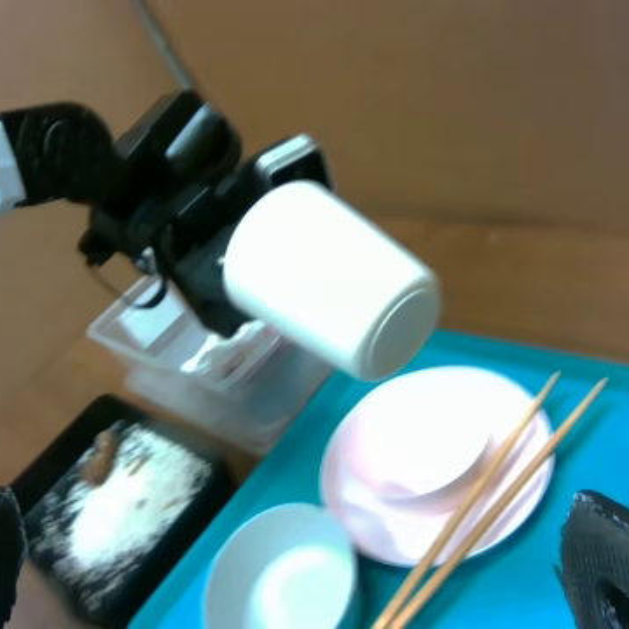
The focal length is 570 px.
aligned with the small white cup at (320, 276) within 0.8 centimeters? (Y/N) N
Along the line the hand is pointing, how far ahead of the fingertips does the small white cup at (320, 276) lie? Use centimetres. 15.4 centimeters
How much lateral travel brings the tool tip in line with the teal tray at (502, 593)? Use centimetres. right: 13.8 centimeters
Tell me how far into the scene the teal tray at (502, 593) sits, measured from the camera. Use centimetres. 36.9 centimeters
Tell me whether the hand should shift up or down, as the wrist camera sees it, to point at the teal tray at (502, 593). down
